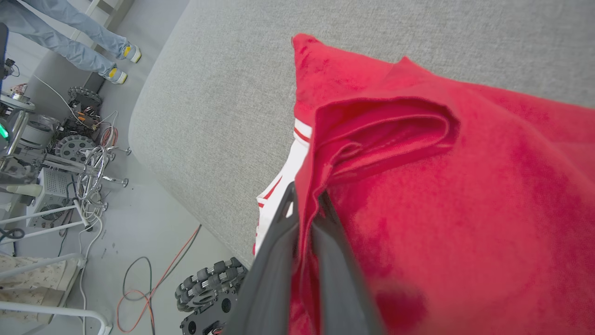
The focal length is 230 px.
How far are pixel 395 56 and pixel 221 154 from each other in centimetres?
18.9

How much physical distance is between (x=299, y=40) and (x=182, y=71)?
0.261 metres

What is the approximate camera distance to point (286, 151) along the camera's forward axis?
0.199m

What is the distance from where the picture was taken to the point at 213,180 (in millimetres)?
257

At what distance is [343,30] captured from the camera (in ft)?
0.629

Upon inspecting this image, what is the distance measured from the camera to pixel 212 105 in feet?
0.905

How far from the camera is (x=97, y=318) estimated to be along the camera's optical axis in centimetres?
109.5

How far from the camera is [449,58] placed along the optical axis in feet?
0.466

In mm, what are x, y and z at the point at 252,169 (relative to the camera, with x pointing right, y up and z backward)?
(-42, -3, -220)

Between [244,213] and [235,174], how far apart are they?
42 millimetres

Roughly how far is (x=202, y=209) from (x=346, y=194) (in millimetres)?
201

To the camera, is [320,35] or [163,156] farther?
[163,156]

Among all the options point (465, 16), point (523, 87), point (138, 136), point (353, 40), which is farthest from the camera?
point (138, 136)

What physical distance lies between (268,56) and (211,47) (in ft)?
0.402

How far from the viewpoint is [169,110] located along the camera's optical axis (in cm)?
33.8

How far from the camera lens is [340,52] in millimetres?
144

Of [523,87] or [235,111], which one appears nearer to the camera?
[523,87]

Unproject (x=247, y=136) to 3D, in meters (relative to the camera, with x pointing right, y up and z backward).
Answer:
(-0.050, 0.030, -0.231)

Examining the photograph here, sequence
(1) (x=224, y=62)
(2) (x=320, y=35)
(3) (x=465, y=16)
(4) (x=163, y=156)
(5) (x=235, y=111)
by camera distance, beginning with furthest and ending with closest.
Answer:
(4) (x=163, y=156) > (1) (x=224, y=62) > (5) (x=235, y=111) > (2) (x=320, y=35) > (3) (x=465, y=16)

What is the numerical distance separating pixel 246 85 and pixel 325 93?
0.134m

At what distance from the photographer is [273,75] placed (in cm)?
22.6

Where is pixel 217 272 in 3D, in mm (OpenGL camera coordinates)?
(-158, -212, -451)

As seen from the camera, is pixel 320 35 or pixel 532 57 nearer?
pixel 532 57
